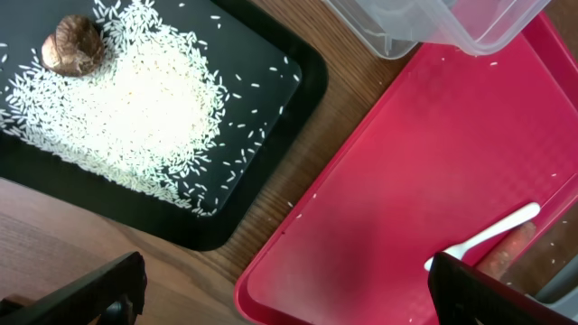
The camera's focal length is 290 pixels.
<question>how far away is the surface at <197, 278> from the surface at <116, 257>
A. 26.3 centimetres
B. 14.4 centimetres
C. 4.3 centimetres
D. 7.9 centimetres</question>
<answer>D.</answer>
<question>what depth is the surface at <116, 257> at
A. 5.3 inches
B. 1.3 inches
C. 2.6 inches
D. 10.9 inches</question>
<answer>D.</answer>
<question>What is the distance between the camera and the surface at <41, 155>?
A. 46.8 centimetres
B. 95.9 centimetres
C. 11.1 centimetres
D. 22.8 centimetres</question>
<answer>D.</answer>
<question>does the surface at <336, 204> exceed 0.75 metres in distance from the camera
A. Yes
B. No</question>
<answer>B.</answer>
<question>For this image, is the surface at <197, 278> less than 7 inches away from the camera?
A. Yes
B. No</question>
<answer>B.</answer>
